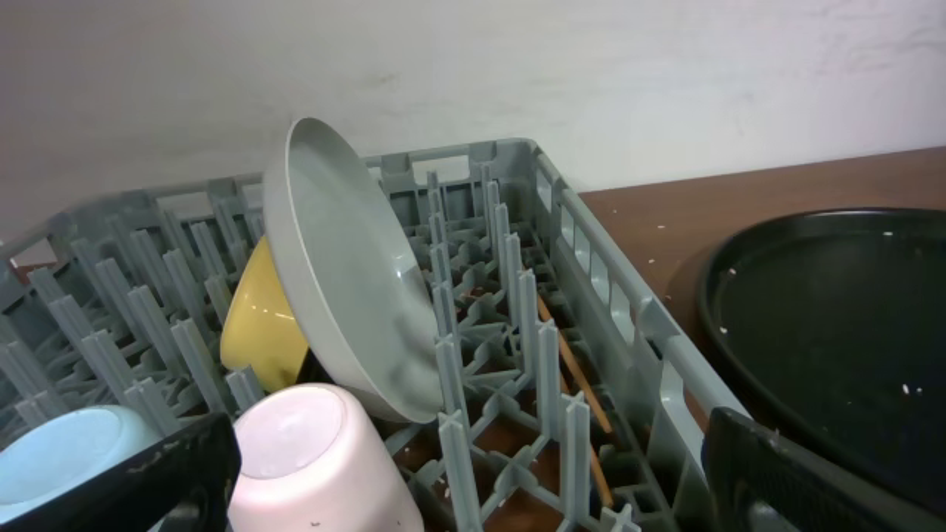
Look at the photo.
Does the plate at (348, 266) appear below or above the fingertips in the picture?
above
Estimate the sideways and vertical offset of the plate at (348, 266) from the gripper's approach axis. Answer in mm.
82 millimeters left, 66 millimeters down
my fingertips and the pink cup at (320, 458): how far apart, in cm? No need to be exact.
11 centimeters
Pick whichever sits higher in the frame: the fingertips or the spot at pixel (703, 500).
the fingertips
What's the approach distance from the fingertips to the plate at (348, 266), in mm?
211 millimeters
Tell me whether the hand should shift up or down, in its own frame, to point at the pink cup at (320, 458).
down
